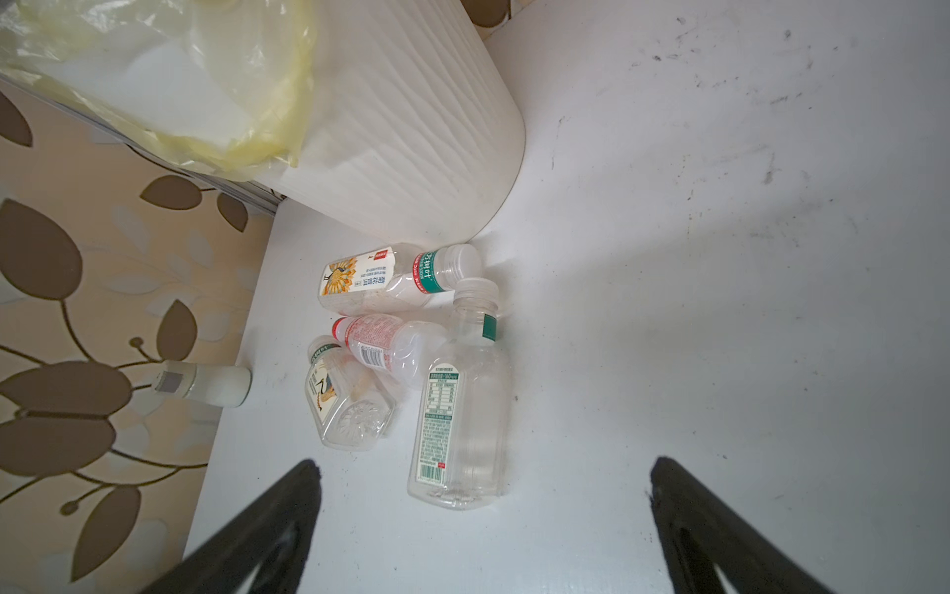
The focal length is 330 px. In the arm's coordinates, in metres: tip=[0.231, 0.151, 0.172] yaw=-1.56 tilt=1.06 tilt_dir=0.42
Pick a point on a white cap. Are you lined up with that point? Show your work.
White cap: at (473, 287)
Where the gripper would land if lowered straight down: (628, 470)
Offset right in the picture ≈ -0.093 m
Offset up in the picture ≈ 0.132 m
Picture right, in the arm's axes = (cos(yaw), sin(yaw)) = (cos(-1.56), sin(-1.56)) = (0.011, -1.000)
Picture up, in the arm's axes = (-sin(yaw), cos(yaw)) = (1.000, 0.011)
Move = offset right × picture right + offset up × picture up = -0.093 × (0.011, -1.000) + 0.132 × (1.000, 0.011) = (0.131, 0.094) m
Goal = tip + move = (0.231, 0.151) + (0.131, 0.094) = (0.362, 0.245) m
Length of the move = √(0.131² + 0.094²) = 0.161 m
Lined up (within 0.02 m)? 0.161 ≥ 0.02, so no
